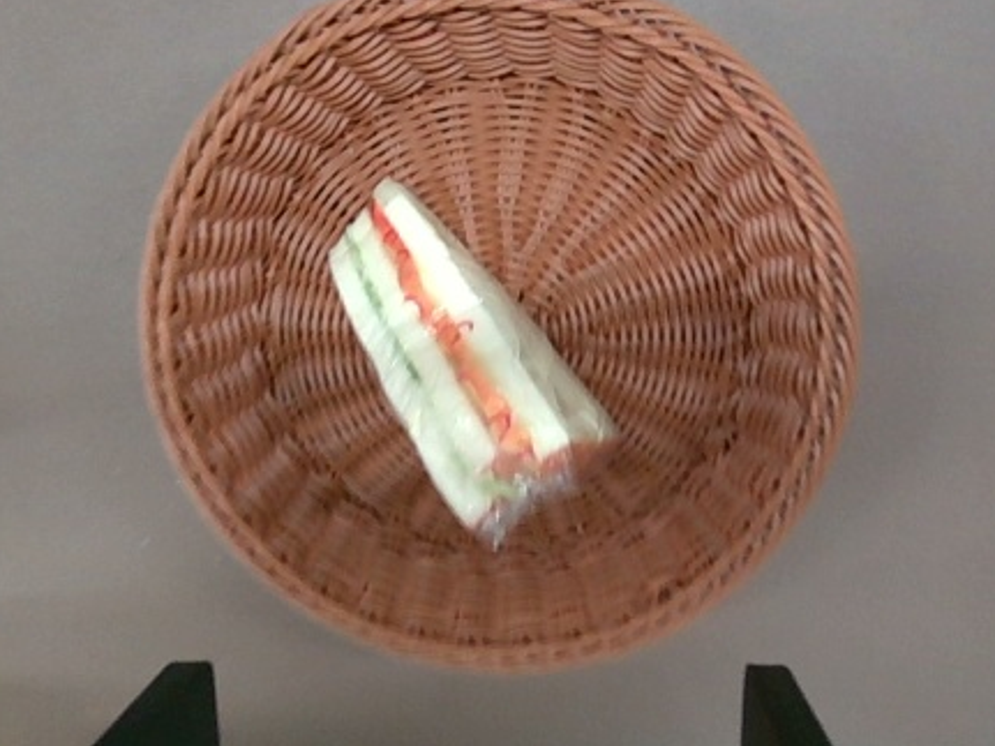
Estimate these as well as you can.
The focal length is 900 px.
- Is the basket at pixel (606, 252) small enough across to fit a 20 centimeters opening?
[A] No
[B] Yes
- [A] No
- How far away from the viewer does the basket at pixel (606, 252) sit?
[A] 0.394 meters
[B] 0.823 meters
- [A] 0.394 meters
